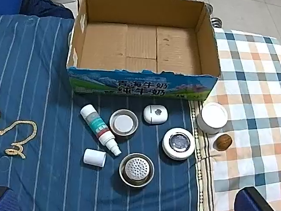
is the small metal dish near x=124, y=121 thinner than 100 mm across
Yes or no? -> Yes.
What's the as-the-crow-flies distance from the white case near x=155, y=114 to the white spray bottle near x=101, y=129? (in mm) Just the number. -> 130
Could you tell me the width of the steel strainer cup near x=136, y=169? (in mm) Just the number. -> 69
The small metal dish near x=124, y=121 or the steel strainer cup near x=136, y=169: which one is nearer the camera? -> steel strainer cup
What depth would a depth sensor at the camera report for the white case near x=155, y=114? (in mm) Just the number. -> 606
